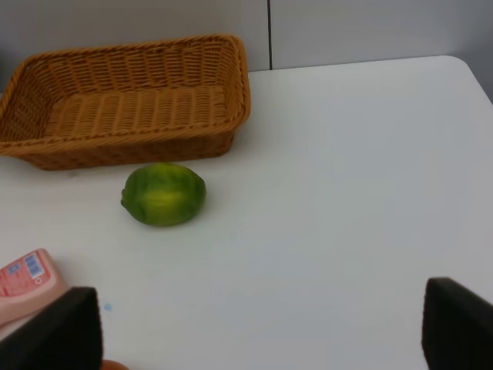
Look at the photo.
> What is the separation between the fingertips and the green fruit located at (163, 195)? (in cm)
34.5
